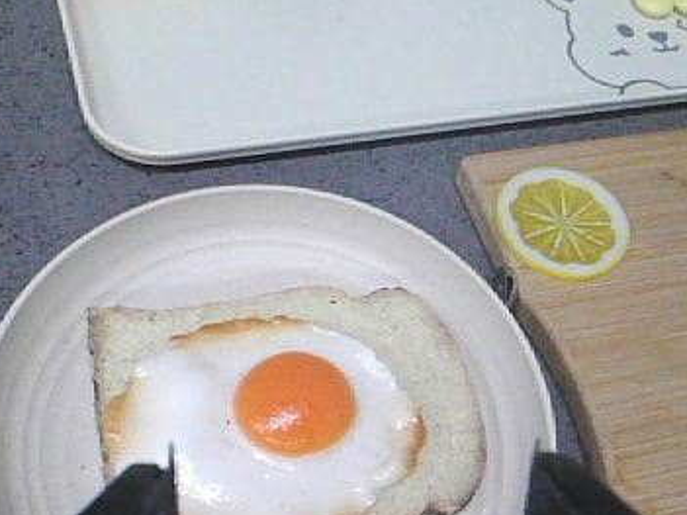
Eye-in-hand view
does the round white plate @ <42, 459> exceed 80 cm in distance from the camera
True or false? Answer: false
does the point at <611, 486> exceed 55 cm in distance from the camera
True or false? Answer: false
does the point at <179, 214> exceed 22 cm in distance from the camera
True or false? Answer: true
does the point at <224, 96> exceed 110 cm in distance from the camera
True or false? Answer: false
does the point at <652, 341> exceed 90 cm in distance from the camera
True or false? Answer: false
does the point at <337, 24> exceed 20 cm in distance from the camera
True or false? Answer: true
